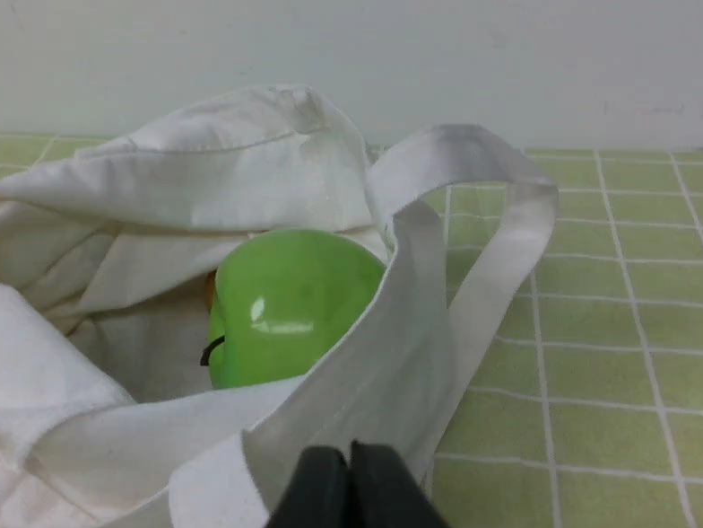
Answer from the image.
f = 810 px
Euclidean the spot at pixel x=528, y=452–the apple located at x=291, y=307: 5 in
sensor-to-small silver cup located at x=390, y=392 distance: Not found
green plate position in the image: Not found
